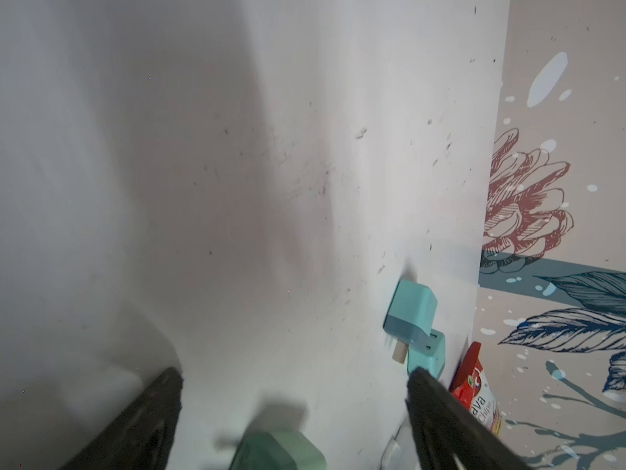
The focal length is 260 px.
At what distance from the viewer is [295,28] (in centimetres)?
10.7

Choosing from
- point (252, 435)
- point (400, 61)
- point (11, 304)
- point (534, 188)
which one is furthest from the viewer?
point (534, 188)

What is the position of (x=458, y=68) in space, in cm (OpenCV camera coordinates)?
(13.7, -14.8, 26.0)

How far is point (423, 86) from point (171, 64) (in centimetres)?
19.5

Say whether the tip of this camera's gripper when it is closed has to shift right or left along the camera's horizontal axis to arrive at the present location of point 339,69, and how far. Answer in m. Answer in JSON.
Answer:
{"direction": "right", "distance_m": 0.022}

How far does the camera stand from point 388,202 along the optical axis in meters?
0.20

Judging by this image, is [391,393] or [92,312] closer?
[92,312]

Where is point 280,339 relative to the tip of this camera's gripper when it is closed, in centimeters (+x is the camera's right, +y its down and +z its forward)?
(-0.8, 0.1, 4.0)

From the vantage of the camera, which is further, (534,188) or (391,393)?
(534,188)

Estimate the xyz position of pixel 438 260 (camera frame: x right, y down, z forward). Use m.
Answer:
(0.143, 0.027, 0.321)

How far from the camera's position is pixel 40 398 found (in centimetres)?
6.5

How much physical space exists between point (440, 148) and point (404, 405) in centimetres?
26.9

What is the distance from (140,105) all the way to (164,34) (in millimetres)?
21

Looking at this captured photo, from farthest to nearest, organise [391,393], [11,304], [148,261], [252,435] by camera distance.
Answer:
[391,393] → [252,435] → [148,261] → [11,304]

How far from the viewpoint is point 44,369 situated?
0.212ft

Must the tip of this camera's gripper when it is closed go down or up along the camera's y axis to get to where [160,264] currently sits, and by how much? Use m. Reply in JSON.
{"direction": "up", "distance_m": 0.040}

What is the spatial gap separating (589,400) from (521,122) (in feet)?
1.76

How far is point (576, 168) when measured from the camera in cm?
43.3

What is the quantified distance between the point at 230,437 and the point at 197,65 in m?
0.14

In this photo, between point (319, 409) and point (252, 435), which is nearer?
point (252, 435)

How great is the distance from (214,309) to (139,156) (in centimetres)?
5.8

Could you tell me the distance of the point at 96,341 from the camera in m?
0.07

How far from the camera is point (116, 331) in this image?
76mm

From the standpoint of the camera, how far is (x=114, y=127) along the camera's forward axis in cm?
6.7

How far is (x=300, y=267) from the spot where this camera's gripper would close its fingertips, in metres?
0.05

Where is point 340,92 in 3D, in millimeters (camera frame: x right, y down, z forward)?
(14, -69, 137)

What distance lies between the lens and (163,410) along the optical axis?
8.1cm
